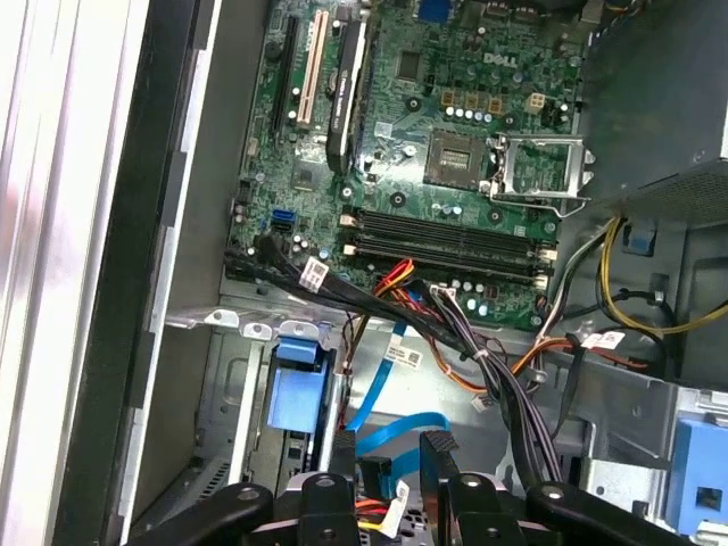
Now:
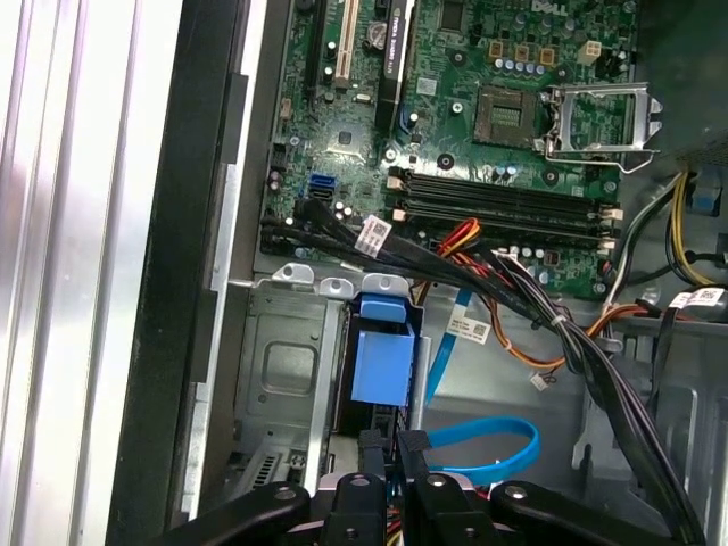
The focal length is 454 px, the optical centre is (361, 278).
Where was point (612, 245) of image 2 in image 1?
[545, 283]
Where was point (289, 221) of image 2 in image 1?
[251, 251]
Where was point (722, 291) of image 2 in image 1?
[623, 336]
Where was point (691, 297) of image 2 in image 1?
[599, 338]
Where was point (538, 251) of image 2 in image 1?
[478, 286]
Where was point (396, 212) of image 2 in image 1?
[346, 247]
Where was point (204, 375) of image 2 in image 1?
[141, 403]
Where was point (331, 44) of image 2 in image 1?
[295, 90]
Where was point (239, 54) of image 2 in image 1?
[179, 134]
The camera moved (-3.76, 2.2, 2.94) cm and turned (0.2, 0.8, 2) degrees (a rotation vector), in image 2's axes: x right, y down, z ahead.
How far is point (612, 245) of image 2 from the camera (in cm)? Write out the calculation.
In image 1: (545, 283)
Lens distortion: small
Without the rotation = (545, 283) rotated by (-0.2, -0.8, -2) degrees = (538, 278)
Shift in x = 538 − 612 = -74 px
Pixels from centre = 538 − 361 = 177 px
Depth = (focal length × move right − pixels from centre × move ahead) ÷ shift = (454 × (-3.76) − 177 × 2.94) ÷ (-74) = (-1707.04 − 520.38) ÷ (-74) = -2227.42 ÷ (-74) = 30.1 cm
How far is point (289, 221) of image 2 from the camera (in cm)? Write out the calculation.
In image 1: (251, 251)
Lens distortion: small
Without the rotation = (251, 251) rotated by (-0.2, -0.8, -2) degrees = (243, 256)
Shift in x = 243 − 289 = -46 px
Pixels from centre = 243 − 361 = -118 px
Depth = (focal length × move right − pixels from centre × move ahead) ÷ shift = (454 × (-3.76) − (-118) × 2.94) ÷ (-46) = (-1707.04 − (-346.92)) ÷ (-46) = -1360.12 ÷ (-46) = 29.6 cm
